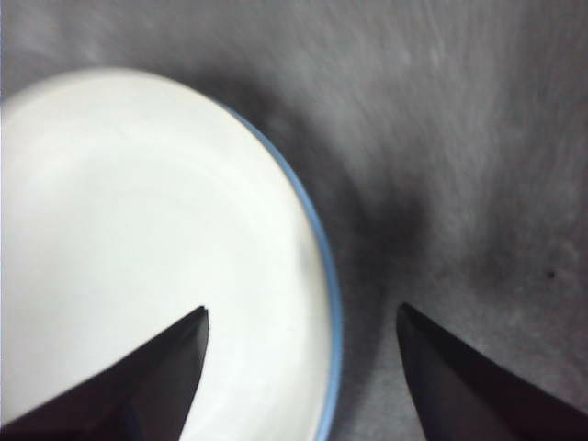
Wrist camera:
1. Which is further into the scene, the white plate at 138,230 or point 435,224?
white plate at 138,230
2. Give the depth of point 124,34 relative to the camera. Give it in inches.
8.9
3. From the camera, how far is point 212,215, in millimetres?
177
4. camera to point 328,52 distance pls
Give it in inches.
7.0
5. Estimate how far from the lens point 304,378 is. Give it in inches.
5.7
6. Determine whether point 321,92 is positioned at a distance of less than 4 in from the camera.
No.
